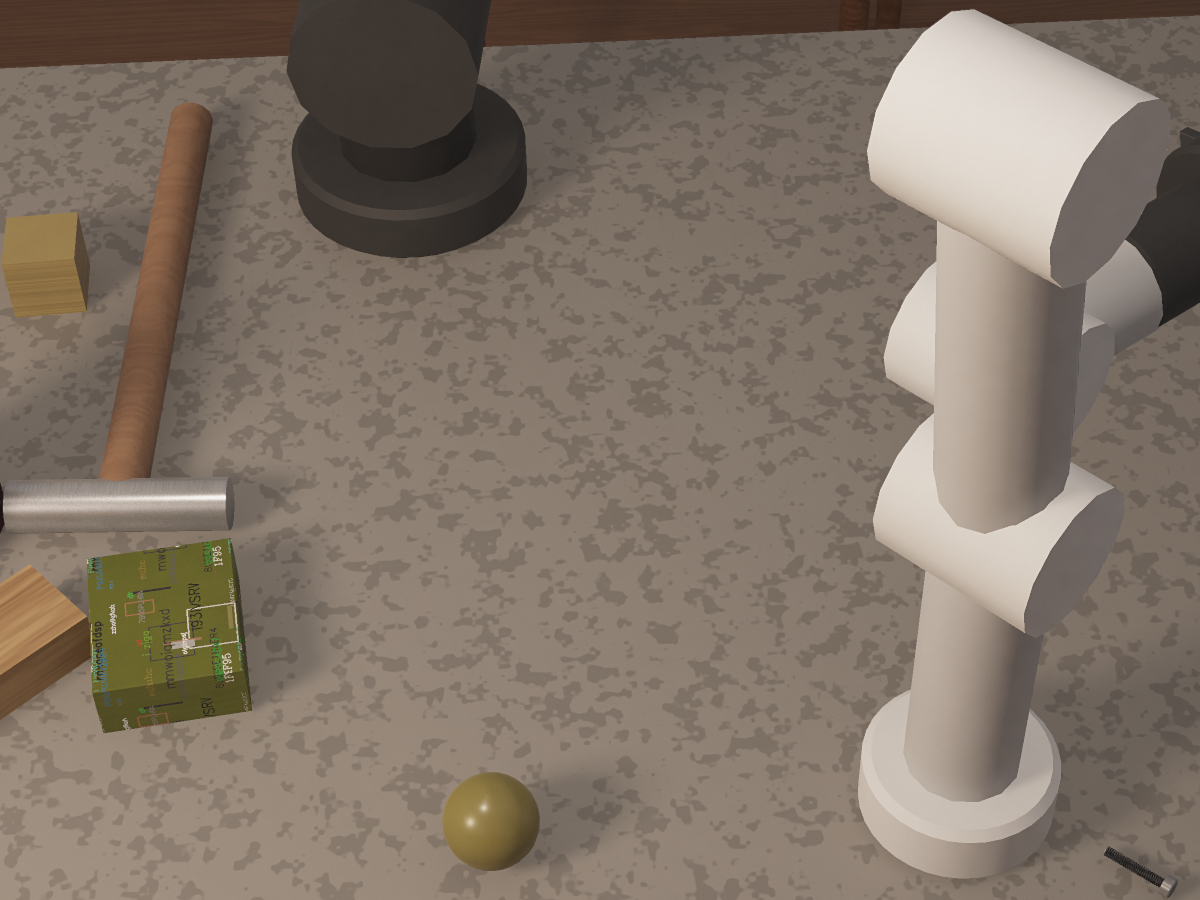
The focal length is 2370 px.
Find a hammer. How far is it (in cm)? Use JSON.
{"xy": [142, 383], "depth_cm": 122.4}
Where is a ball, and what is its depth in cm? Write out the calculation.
Position in the image: (491, 821)
Edge pixels: (491, 772), (491, 870)
Apparent span = 870 - 772 = 98 px
Real span ≈ 4.2 cm
Distance from the camera = focal length * real span / apparent span = 2370 * 4.2 / 98 = 101.6 cm
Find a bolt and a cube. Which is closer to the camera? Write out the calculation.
Bolt: at (1143, 872), depth ≈ 102.9 cm
Cube: at (46, 264), depth ≈ 127.2 cm
Depths: 102.9 < 127.2
Answer: bolt
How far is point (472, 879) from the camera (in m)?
1.040
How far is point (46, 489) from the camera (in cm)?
117.1
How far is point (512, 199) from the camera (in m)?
1.337
